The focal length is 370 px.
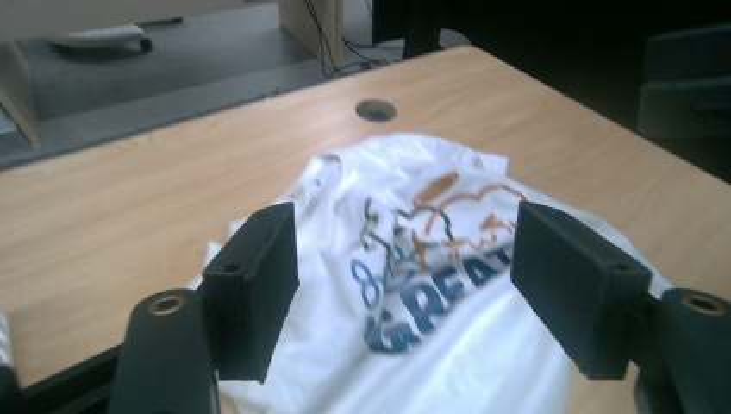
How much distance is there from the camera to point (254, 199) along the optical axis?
1.095ft

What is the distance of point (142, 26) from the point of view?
1694 millimetres

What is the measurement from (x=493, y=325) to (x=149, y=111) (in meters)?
1.358

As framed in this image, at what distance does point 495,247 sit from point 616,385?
118 mm

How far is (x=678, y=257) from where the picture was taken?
0.328 meters

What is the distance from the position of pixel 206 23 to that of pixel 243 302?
2051mm

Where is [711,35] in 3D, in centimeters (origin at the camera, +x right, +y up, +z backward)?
(18.5, 9.1, -19.8)

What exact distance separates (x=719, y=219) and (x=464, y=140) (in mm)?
259

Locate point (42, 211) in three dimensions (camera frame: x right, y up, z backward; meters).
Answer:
(-0.267, -0.004, -0.307)

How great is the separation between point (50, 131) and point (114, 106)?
0.201 m

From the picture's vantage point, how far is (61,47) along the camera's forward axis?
1.507 meters

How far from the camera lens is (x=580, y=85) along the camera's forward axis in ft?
3.232

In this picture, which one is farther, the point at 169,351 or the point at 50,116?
the point at 50,116

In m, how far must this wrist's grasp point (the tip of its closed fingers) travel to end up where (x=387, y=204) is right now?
0.227

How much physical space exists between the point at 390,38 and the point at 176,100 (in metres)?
0.872

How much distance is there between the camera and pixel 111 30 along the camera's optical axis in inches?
57.43

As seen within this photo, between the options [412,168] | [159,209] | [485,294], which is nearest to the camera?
[485,294]

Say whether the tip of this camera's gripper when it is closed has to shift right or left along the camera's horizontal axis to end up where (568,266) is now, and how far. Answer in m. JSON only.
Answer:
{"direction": "right", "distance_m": 0.033}

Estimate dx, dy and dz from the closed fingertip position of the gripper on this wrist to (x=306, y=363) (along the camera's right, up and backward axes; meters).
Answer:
(-0.045, -0.087, -0.109)

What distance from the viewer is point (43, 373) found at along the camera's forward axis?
0.224 m

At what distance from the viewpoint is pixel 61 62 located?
4.686 feet

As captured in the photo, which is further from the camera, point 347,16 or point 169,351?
point 347,16

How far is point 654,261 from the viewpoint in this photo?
32.2 centimetres

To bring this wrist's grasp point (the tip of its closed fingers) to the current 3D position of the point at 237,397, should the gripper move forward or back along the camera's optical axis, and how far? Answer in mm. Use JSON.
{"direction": "forward", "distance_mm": 109}

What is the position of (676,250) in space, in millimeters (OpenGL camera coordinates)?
(281, -40, -333)

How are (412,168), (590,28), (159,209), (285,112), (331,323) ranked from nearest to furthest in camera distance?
(331,323), (159,209), (412,168), (285,112), (590,28)

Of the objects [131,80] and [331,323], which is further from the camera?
[131,80]
